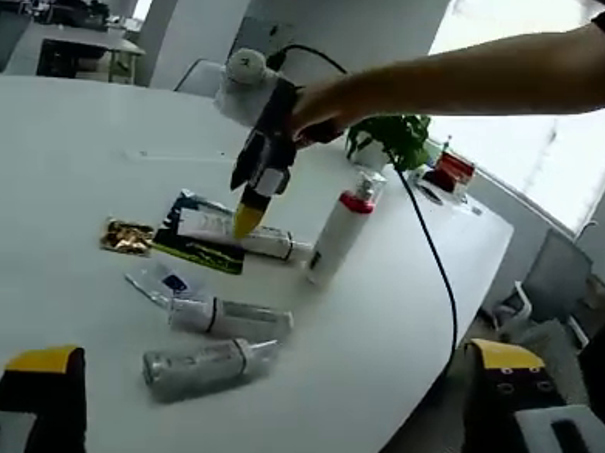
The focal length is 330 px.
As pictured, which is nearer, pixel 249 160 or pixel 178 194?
pixel 249 160

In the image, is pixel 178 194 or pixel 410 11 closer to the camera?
pixel 178 194

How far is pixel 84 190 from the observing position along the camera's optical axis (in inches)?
15.42

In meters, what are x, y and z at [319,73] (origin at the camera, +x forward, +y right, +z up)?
(3.014, 0.190, 1.522)

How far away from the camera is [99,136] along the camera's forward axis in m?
0.547

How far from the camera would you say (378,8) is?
254.0 cm

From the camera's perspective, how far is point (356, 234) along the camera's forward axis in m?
0.421

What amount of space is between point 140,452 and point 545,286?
1.875 metres

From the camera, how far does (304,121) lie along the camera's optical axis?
0.324 metres

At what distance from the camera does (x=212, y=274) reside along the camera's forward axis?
37.9cm

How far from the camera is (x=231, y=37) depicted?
2.772 m

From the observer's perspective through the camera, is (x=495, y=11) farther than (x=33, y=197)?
Yes

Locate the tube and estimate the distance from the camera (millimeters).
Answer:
(265, 243), 444 millimeters

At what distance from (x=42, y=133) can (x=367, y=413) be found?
68.5cm

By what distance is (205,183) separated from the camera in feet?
1.873

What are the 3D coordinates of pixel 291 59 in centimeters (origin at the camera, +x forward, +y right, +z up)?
(318.9, -9.4, 179.0)

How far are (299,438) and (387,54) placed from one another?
299.7 centimetres

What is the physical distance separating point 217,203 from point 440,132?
2.421m
